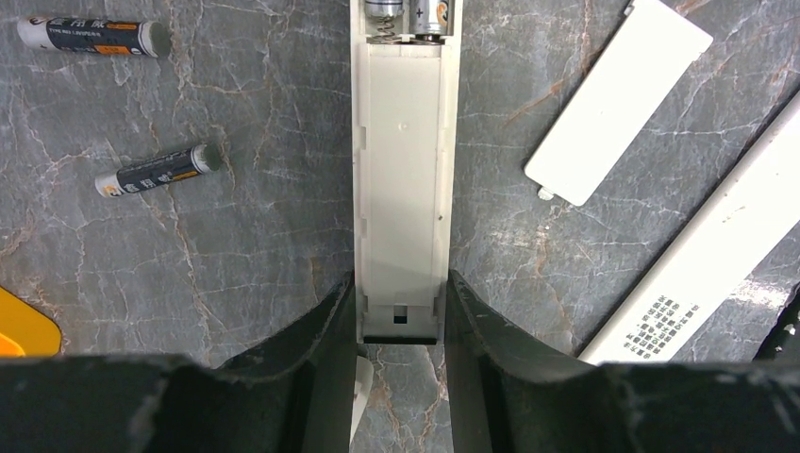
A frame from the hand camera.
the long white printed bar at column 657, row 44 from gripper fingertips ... 11 cm
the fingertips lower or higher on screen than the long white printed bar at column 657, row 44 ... lower
